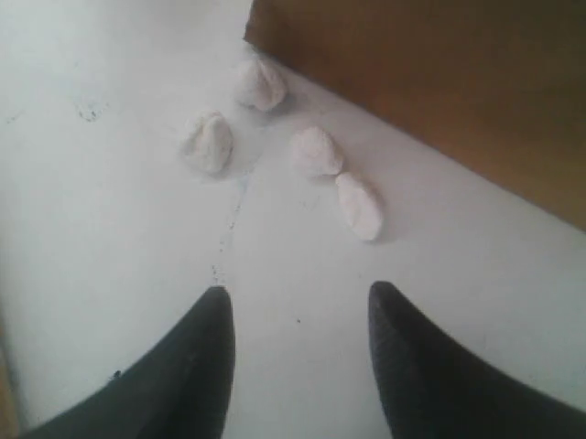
1. I want to know how far the point at (222, 25) is from the camera.
A) 0.18 m
B) 0.02 m
C) 0.04 m
D) 0.08 m
A) 0.18 m
2. How far apart, point to point, are the point at (450, 45) and the point at (396, 60)?
A) 0.06 m
B) 0.04 m
C) 0.01 m
D) 0.02 m
D) 0.02 m
3. If you stretched a string from the point at (387, 211) straight to the point at (33, 212), how long would it be?
A) 0.13 m
B) 0.09 m
A) 0.13 m
